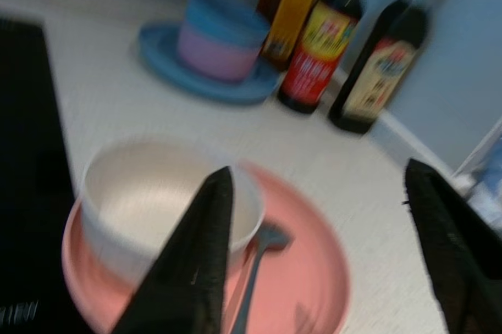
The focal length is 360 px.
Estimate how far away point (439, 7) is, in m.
0.497
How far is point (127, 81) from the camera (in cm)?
41.5
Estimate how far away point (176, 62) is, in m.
0.473
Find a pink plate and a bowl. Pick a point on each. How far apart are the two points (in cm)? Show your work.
Pink plate: pixel (302, 287), depth ≈ 28.1 cm
Bowl: pixel (224, 30), depth ≈ 43.1 cm
Offset across the image ≈ 28.4 cm
Depth offset = 43.1 − 28.1 = 15.0 cm
Distance = √(offset across the image² + depth offset²) = √(28.4² + 15.0²) = 32.1 cm
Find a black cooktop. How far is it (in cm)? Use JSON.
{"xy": [18, 333], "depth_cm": 18.0}
